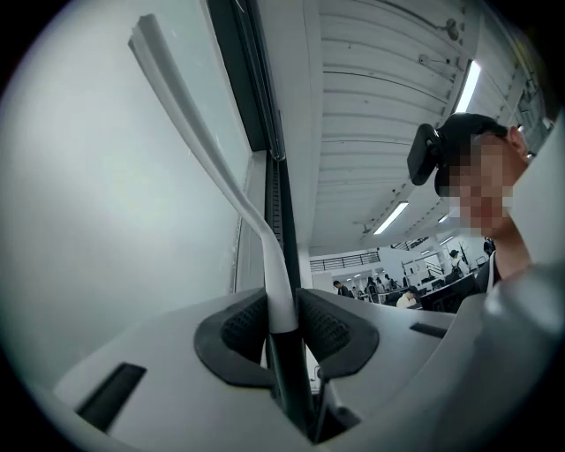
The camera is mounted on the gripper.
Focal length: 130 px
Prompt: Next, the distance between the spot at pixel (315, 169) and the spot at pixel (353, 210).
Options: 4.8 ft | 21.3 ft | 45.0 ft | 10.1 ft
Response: 4.8 ft

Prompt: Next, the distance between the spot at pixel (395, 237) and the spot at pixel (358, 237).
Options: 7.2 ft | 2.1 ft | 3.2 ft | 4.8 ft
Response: 4.8 ft

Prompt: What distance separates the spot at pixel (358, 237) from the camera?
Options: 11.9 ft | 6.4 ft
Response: 11.9 ft

